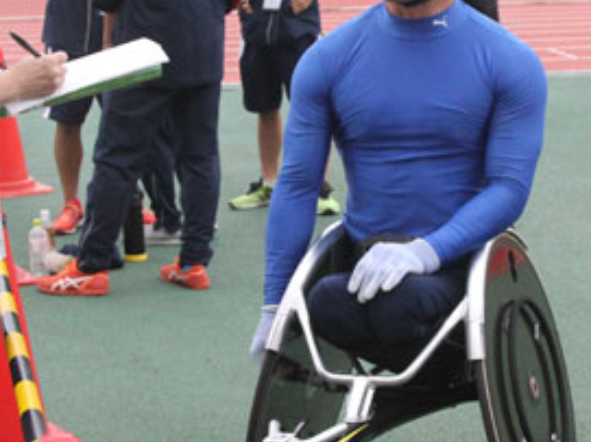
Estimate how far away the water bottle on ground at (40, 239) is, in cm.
710.9
